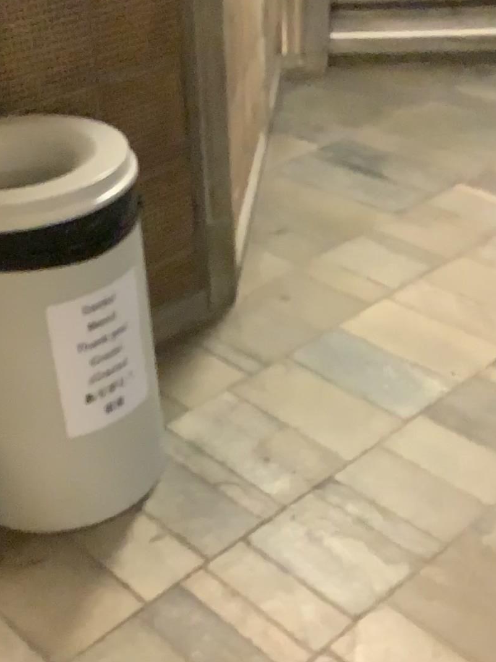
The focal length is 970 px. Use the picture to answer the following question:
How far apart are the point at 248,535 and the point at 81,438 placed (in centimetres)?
39

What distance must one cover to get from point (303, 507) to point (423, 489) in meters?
0.26

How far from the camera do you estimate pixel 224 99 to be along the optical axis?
2.75 metres

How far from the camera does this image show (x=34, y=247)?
166 cm

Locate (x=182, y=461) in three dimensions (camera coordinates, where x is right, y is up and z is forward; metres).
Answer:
(-0.15, -0.29, 2.16)

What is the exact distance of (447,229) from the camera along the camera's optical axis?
10.1 ft

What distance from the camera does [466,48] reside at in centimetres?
456

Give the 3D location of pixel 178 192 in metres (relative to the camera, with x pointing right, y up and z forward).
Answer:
(-0.18, 0.35, 2.48)

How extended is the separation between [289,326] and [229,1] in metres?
1.00

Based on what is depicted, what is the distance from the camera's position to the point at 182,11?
2282 millimetres

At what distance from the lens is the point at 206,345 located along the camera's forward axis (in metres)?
2.57

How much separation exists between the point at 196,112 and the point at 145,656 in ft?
4.34

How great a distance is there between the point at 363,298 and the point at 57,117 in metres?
1.10

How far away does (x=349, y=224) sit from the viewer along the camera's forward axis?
3138mm

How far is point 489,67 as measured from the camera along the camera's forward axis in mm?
4428

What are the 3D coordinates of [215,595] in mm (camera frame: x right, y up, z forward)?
(-61, -498, 1817)

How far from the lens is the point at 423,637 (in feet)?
5.62
